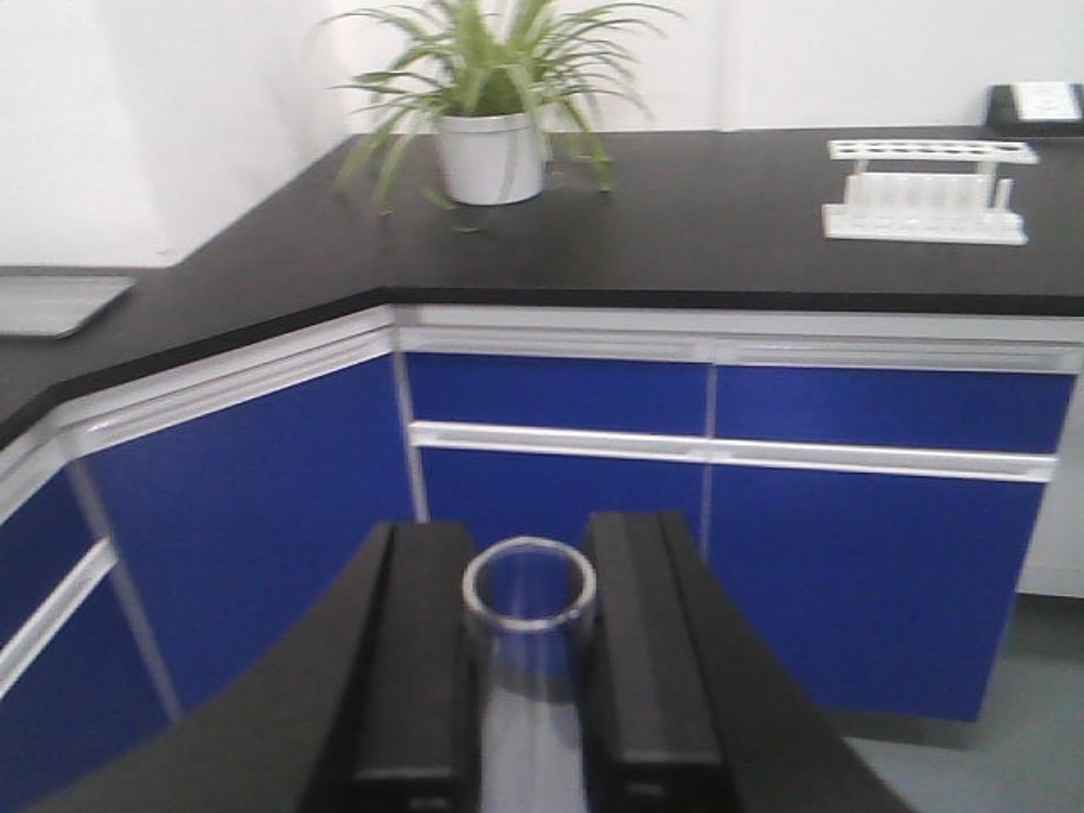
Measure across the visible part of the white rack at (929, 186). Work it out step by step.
Physical size ≈ 12.7 cm
Endpoints: (927, 241), (931, 140)
Apparent size = √((931 − 927)² + (241 − 140)²) = 101 px
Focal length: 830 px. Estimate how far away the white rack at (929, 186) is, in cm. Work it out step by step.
Depth = focal length × physical size ÷ apparent size = 830 × 12.7 ÷ 101 = 104.4 cm
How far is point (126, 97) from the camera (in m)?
0.954
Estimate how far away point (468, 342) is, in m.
1.020
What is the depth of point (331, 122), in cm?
153.3
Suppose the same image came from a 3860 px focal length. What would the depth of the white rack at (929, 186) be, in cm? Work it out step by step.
Depth = focal length × physical size ÷ apparent size = 3860 × 12.7 ÷ 101 = 485.4 cm
